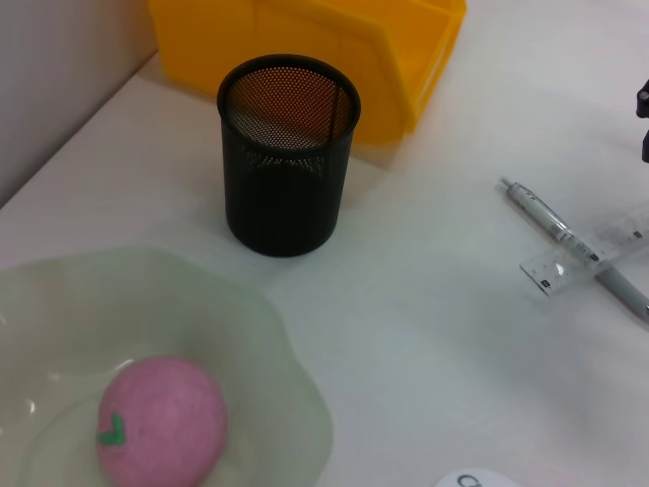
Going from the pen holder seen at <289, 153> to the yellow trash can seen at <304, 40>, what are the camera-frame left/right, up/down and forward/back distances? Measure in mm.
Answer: 7 millimetres right, then 87 millimetres up, then 79 millimetres forward.
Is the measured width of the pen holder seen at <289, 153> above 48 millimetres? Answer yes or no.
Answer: Yes.
